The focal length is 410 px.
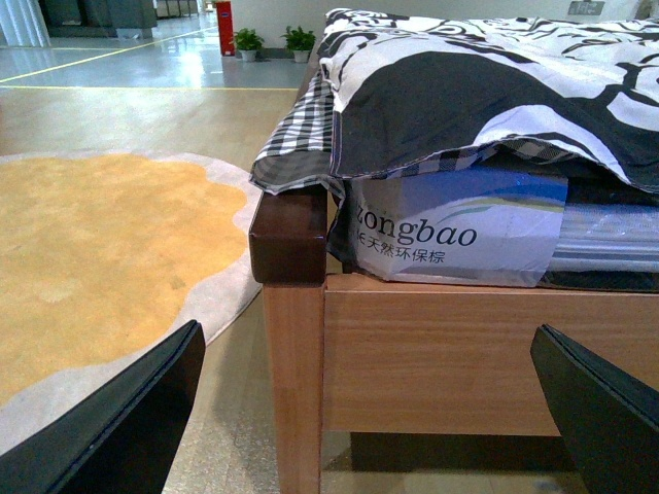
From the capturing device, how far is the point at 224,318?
33.36 inches

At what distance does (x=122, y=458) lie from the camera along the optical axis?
68 millimetres

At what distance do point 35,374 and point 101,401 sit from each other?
2.692 feet

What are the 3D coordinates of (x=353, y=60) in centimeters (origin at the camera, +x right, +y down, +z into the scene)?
(1.8, -14.1, 29.9)

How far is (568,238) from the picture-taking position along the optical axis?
24.7 cm

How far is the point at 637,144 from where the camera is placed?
236 mm

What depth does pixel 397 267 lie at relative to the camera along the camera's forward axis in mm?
266

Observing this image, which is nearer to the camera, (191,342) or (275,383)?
(191,342)

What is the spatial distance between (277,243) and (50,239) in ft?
3.389

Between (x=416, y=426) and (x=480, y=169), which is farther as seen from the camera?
(x=416, y=426)

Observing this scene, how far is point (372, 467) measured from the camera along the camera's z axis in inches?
22.97

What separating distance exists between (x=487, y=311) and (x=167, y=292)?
2.524ft

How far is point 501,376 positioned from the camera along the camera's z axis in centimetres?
31.9

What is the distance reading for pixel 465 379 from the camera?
32.0 cm

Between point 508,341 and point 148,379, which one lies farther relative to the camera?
point 508,341

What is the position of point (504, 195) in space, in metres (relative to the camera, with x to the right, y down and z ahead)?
(0.098, -0.033, 0.230)

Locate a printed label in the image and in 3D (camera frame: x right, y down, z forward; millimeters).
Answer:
(453, 237), at (74, -9, 244)

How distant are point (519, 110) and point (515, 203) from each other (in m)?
0.050
